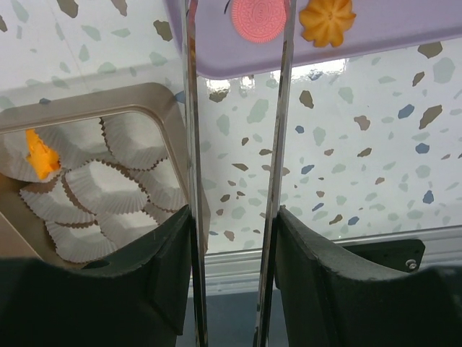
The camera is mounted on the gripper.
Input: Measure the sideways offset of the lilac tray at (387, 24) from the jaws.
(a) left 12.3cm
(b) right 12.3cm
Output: b
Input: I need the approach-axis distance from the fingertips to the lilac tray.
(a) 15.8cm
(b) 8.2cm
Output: a
